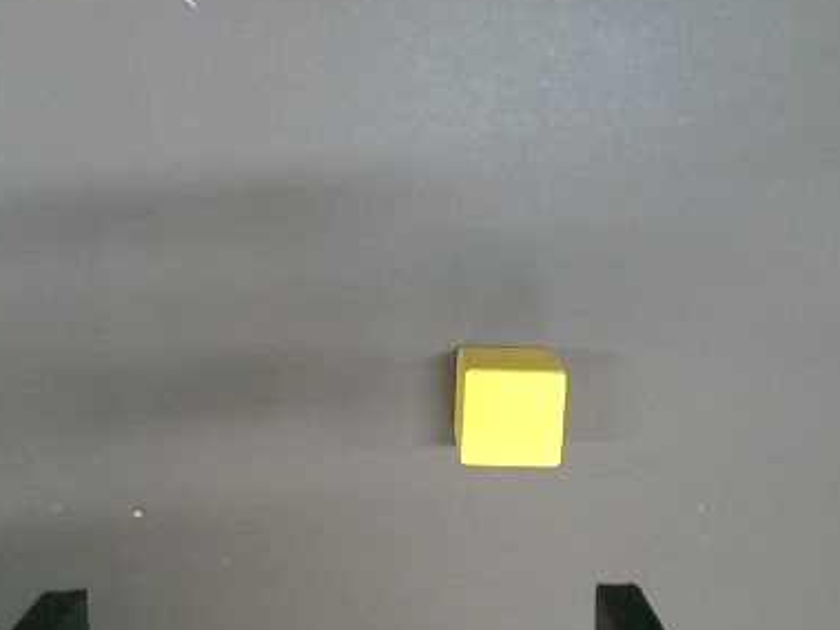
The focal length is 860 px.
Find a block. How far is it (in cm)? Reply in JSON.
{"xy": [510, 411], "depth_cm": 41.7}
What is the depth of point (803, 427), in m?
0.467
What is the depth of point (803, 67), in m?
0.434
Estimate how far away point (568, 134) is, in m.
0.440
